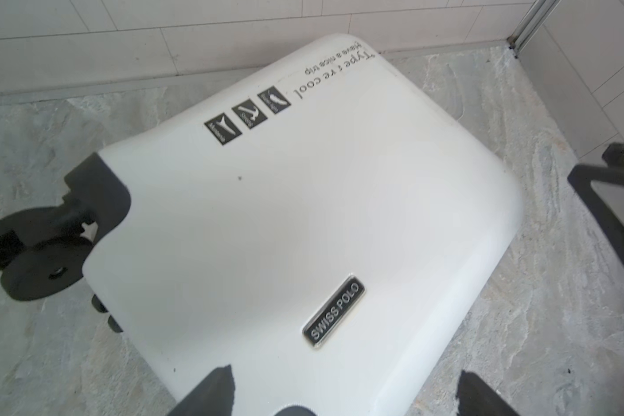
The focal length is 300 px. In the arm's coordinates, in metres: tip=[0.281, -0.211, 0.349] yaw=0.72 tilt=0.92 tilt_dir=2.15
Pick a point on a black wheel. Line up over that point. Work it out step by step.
Black wheel: at (44, 269)
Going straight down, the gripper lands at: (310, 372)
Error right in the image ≈ -0.203 m
Error up in the image ≈ 0.067 m
Image right, in the arm's axes = (cos(yaw), sin(yaw)) = (cos(0.72), sin(0.72)) = (0.752, 0.659)
Image up, in the arm's axes = (-sin(yaw), cos(yaw)) = (-0.659, 0.752)
Move = error right * image right + error up * image up = -0.203 * (0.752, 0.659) + 0.067 * (-0.659, 0.752) = (-0.197, -0.083) m
Target = tip + move = (0.281, -0.211) + (-0.197, -0.083) = (0.084, -0.294) m
Length of the move = sqrt((-0.197)^2 + (-0.083)^2) = 0.214 m
Lined up before moving (within 0.02 m)? 0.214 >= 0.02, so no
